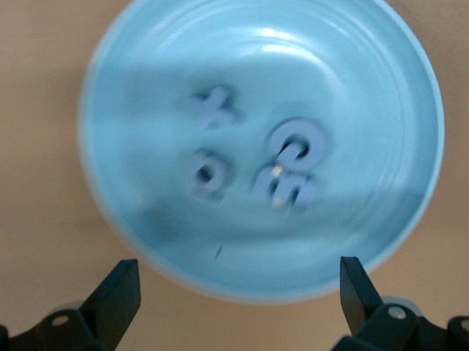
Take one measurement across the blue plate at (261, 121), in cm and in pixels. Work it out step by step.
Physical size: about 19.6 cm
Edges: (80, 128), (443, 128)
Size in the image = 443 - 80 = 363 px
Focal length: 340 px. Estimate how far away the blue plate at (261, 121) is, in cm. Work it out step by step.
Distance from the camera = focal length * physical size / size in the image = 340 * 19.6 / 363 = 18.4 cm
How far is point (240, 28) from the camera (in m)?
0.189
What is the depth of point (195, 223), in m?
0.223
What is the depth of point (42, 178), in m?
0.230
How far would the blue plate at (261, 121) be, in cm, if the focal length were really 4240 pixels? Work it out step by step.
Distance from the camera = focal length * physical size / size in the image = 4240 * 19.6 / 363 = 228.9 cm
